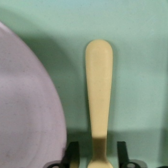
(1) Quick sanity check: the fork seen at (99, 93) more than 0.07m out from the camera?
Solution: yep
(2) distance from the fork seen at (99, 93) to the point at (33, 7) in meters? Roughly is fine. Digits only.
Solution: 0.08
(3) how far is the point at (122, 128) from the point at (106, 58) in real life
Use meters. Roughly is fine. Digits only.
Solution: 0.07
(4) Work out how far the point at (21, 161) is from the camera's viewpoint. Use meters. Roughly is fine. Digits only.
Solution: 0.18
